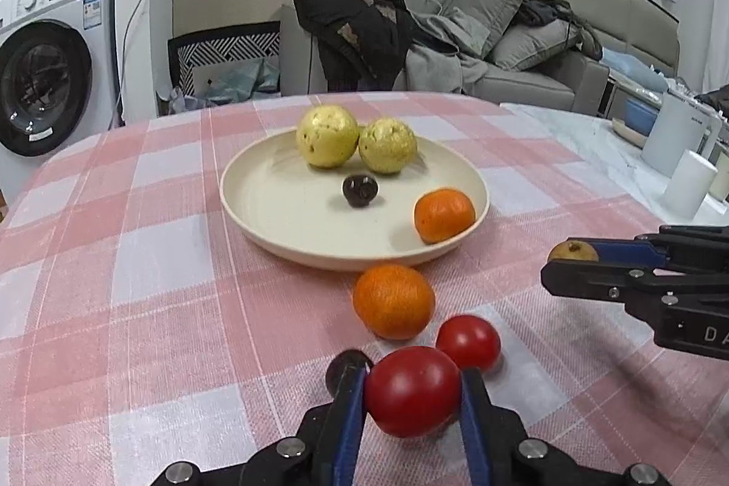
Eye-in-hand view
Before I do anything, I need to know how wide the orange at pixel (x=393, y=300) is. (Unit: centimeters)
Approx. 3.9 cm.
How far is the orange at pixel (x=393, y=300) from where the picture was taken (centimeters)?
Approx. 17.2 cm.
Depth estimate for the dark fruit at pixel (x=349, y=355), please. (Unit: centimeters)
Approx. 15.9 cm.
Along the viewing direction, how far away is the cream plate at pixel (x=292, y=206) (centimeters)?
Approx. 26.0 cm.
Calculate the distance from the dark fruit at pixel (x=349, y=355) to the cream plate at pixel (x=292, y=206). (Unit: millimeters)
Approx. 145 mm.
